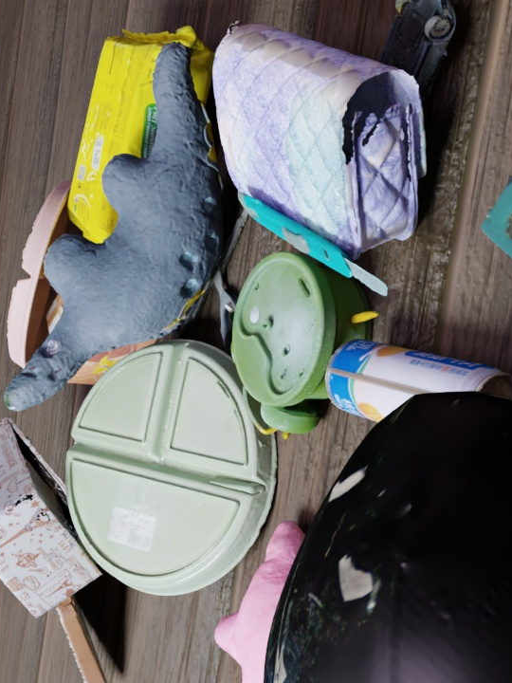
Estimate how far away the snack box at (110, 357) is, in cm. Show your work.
Edges: (56, 295), (154, 342)
Real size ≈ 11.8 cm
Apparent size = √((154 − 56)² + (342 − 295)²) = 109 px
Focal length ≈ 870 px
Depth = focal length × real size ÷ apparent size = 870 × 11.8 ÷ 109 = 94.2 cm
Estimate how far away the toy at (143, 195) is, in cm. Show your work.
Edges: (192, 83), (8, 410)
Real size ≈ 33.8 cm
Apparent size = √((192 − 8)² + (410 − 83)²) = 375 px
Depth = focal length × real size ÷ apparent size = 870 × 33.8 ÷ 375 = 78.4 cm
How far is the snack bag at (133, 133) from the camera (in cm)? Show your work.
Edges: (148, 33), (100, 243)
Real size ≈ 21.5 cm
Apparent size = √((148 − 100)² + (243 − 33)²) = 215 px
Depth = focal length × real size ÷ apparent size = 870 × 21.5 ÷ 215 = 87.0 cm
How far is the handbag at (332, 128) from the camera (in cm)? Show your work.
Edges: (352, 53), (352, 259)
Real size ≈ 15.0 cm
Apparent size = 259 − 53 = 206 px
Depth = focal length × real size ÷ apparent size = 870 × 15.0 ÷ 206 = 63.3 cm
